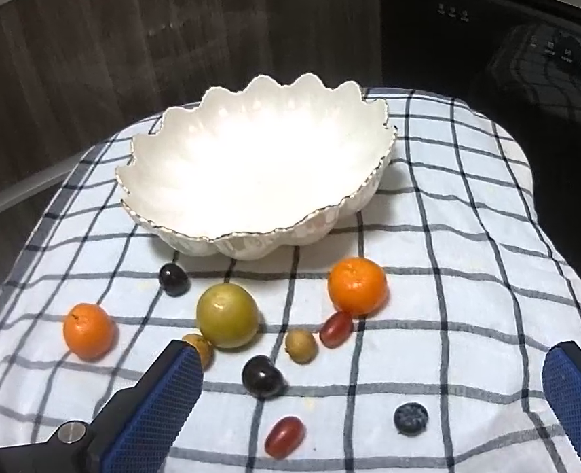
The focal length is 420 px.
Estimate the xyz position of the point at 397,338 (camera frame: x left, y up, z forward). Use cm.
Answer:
(-7.6, -7.4, 29.1)

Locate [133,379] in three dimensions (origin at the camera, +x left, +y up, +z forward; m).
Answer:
(0.127, -0.110, 0.300)

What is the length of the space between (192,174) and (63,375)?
10.38 inches

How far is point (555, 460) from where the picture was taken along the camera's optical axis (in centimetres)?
17.1

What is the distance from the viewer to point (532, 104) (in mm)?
483

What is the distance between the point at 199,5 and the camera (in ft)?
2.03

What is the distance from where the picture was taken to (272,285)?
35.3 cm

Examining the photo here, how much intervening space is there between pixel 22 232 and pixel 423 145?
2.440 ft

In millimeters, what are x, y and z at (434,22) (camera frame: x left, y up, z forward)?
(-223, 352, 593)

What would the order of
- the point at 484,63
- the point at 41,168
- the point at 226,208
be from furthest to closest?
the point at 41,168, the point at 484,63, the point at 226,208

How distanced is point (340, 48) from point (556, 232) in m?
0.54

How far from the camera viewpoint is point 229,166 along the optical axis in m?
0.48

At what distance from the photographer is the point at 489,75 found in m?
0.54

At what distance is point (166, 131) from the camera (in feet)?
1.55

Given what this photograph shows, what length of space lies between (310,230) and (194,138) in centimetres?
24.2

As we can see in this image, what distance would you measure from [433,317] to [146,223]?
0.24 metres

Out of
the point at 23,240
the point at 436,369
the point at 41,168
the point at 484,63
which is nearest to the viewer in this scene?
the point at 436,369

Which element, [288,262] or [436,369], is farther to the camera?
[288,262]

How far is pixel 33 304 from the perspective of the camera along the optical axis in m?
0.36

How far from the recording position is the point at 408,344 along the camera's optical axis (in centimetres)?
28.5

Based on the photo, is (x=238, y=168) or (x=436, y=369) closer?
(x=436, y=369)

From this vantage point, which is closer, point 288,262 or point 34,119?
point 288,262

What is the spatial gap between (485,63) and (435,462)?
54.3 cm
